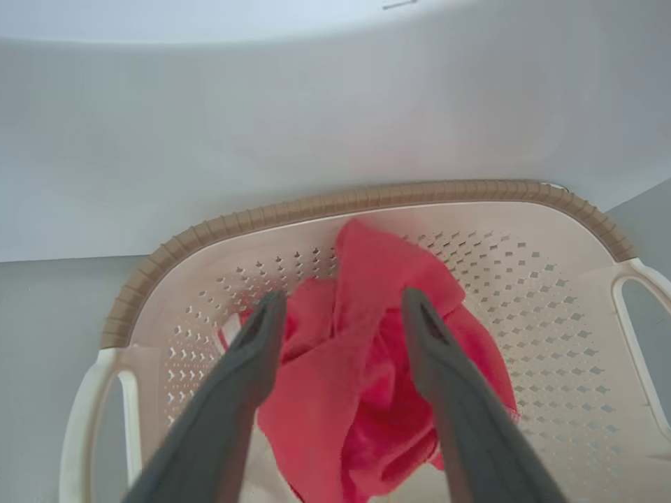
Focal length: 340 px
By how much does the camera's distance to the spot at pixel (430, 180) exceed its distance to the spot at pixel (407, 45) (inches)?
Looks like 3.9 inches.
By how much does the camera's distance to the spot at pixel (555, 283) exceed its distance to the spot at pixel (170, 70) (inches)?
Looks like 4.0 inches.
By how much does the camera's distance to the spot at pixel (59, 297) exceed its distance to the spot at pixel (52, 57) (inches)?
Looks like 7.5 inches.
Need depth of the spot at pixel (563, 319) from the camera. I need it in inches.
Estimated at 8.6 inches.
